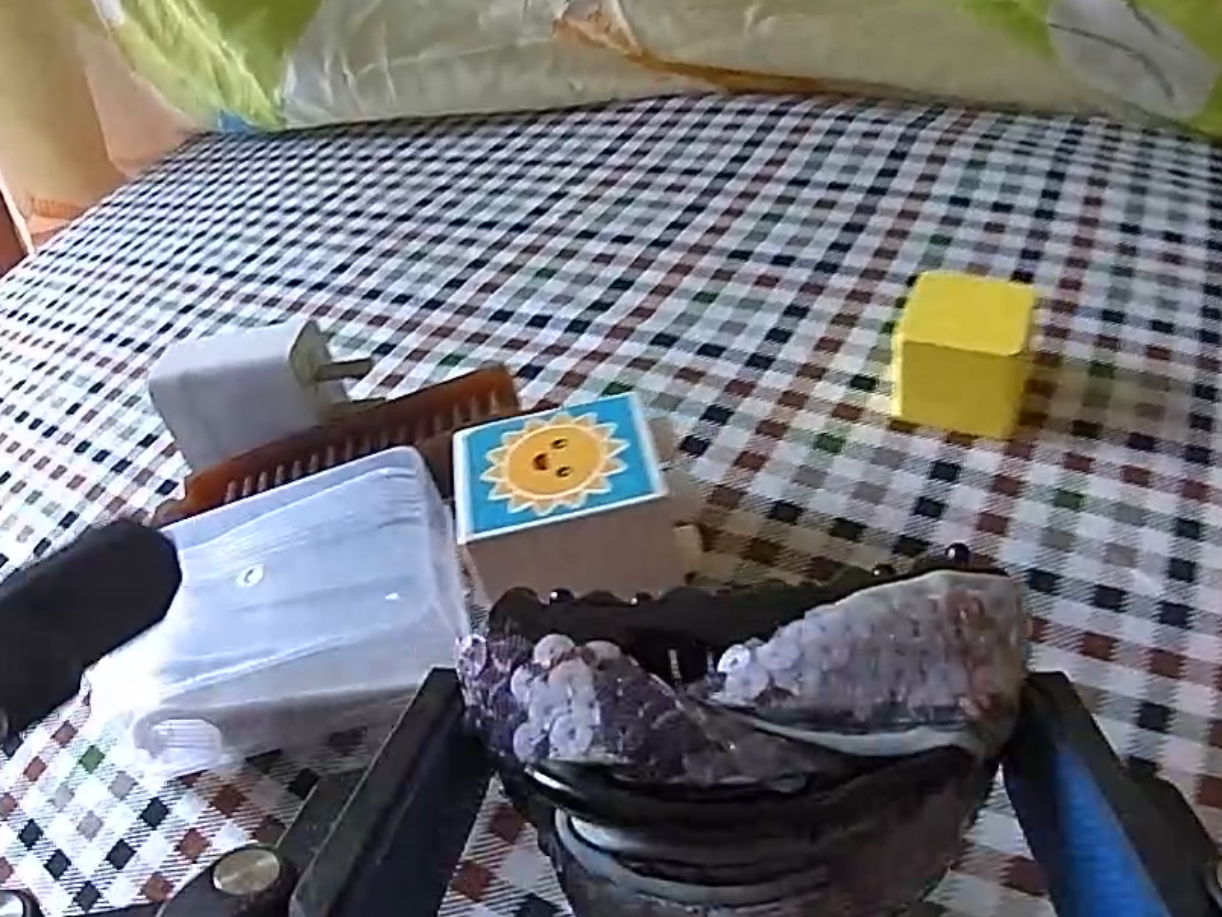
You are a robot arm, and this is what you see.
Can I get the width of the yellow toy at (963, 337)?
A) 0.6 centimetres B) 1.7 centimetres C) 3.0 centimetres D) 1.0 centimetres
C) 3.0 centimetres
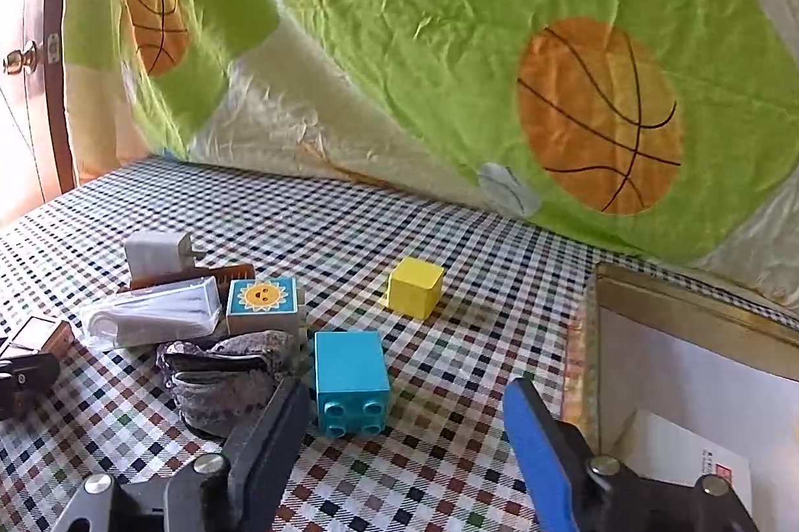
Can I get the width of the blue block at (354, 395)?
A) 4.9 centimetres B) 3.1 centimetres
B) 3.1 centimetres
